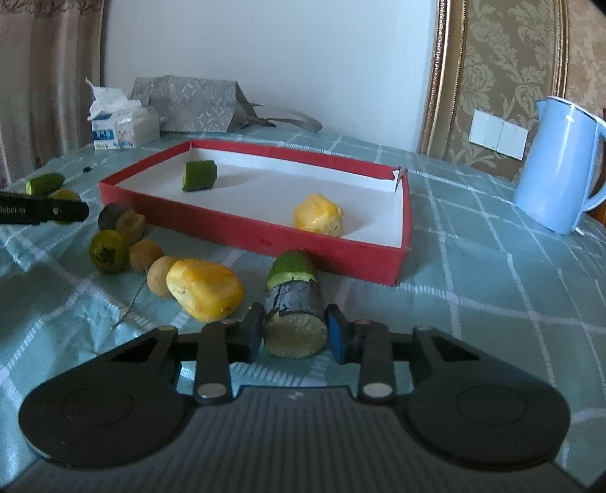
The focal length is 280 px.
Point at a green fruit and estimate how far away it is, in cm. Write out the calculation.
Position in the image: (293, 266)
Edge pixels: (269, 272), (312, 264)
Size in pixels = sqrt((312 - 269)**2 + (272 - 264)**2) = 44 px
Actual size ~ 2.9 cm
Distance = focal length * actual size / size in pixels = 280 * 2.9 / 44 = 18.5 cm
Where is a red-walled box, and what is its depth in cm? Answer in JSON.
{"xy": [247, 209], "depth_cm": 29.0}
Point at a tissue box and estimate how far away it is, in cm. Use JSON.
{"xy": [123, 129], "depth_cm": 45.2}
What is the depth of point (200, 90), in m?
0.526
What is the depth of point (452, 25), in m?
0.456
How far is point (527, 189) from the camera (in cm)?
38.0
